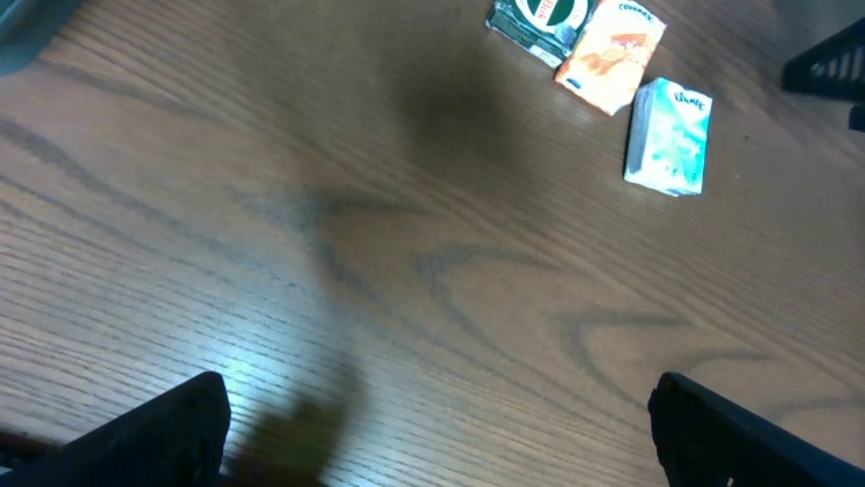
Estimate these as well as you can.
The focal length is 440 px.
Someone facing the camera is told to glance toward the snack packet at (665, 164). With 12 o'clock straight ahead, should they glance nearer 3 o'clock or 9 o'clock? 9 o'clock
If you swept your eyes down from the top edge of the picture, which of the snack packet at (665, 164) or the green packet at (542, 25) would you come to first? the green packet
